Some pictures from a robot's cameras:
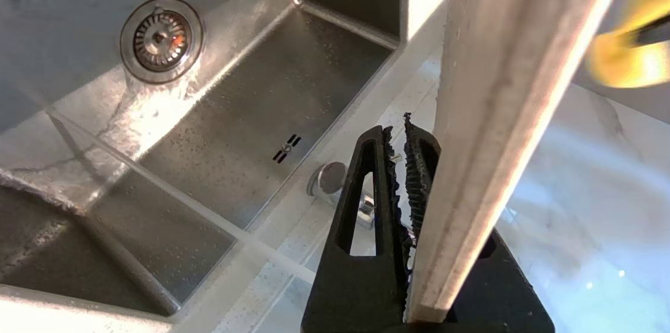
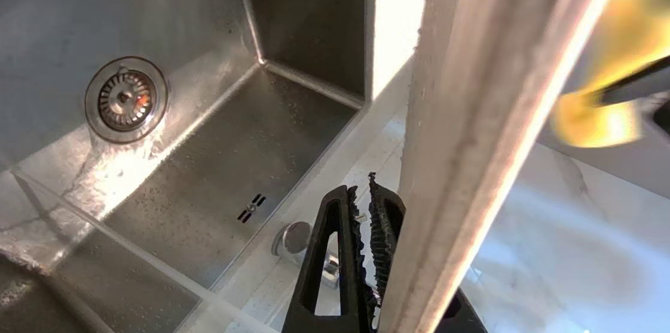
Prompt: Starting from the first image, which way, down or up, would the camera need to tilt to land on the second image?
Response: Up

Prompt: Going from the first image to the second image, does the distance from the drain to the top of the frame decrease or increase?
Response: Increase

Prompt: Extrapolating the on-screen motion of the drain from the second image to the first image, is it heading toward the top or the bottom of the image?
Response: The top

